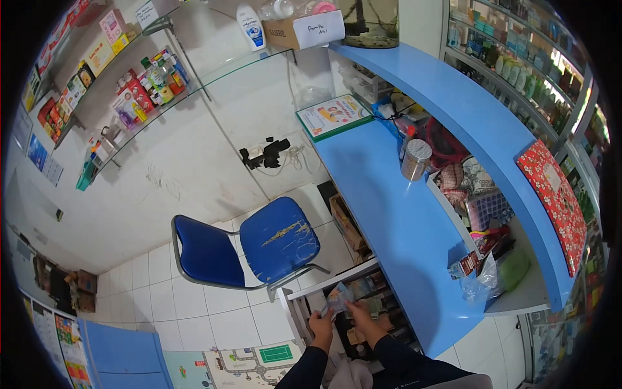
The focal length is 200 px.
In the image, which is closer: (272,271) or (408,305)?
(408,305)

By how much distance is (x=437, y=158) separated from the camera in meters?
0.63

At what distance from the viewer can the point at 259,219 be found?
104.2 centimetres

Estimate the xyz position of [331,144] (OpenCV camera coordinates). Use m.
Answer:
(0.081, -0.220, 0.813)

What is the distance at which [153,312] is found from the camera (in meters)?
1.32

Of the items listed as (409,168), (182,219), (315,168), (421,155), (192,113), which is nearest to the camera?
(421,155)

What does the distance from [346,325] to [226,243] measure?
2.288 ft

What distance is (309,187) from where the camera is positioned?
1560mm

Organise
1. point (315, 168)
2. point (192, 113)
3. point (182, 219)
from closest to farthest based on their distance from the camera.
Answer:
1. point (182, 219)
2. point (192, 113)
3. point (315, 168)

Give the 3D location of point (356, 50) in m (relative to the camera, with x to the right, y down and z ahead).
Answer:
(0.169, -0.561, 0.598)

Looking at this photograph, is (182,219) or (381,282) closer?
(381,282)

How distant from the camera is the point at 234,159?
116.2 cm

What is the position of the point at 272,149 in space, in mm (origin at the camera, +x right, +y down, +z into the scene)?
(-250, -296, 1207)

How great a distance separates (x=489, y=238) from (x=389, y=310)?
0.45 metres

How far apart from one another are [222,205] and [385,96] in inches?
52.86

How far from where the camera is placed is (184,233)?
701mm

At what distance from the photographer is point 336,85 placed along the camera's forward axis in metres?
0.93

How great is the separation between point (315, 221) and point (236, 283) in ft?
2.53

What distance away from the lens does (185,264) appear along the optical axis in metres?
0.61

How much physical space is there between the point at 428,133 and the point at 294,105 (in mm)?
700

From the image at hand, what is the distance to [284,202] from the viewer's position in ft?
3.48

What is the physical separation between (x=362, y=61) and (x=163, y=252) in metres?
2.23

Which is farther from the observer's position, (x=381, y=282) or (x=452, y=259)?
(x=381, y=282)
